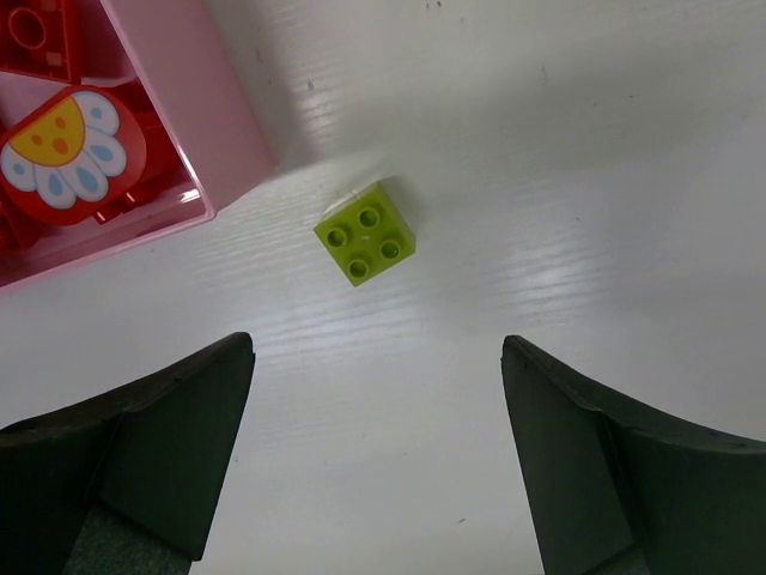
[request] If a cursor that belongs on the yellow-green brick located at <365, 236> sat on the red lego located at <93, 155> instead, which way would it be off, left or right? Return JSON.
[reply] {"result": "left"}
[request] Going left to right through the image, is the yellow-green brick located at <365, 236> the first of the red lego located at <93, 155> and the yellow-green brick located at <365, 236> you would count? Return JSON.
[reply] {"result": "no"}
